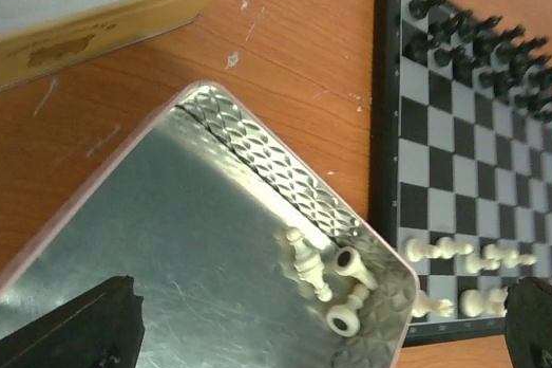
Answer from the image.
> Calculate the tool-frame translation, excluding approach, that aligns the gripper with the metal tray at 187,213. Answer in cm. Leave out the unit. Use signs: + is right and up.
(-6.9, -4.4)
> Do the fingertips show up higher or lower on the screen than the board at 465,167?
lower
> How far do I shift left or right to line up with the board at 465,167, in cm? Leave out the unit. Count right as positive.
11.8
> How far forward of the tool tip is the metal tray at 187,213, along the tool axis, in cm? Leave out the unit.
10.6
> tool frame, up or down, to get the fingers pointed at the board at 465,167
down
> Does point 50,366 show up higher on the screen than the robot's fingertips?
no
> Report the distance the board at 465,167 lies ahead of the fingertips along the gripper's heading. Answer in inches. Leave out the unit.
9.3
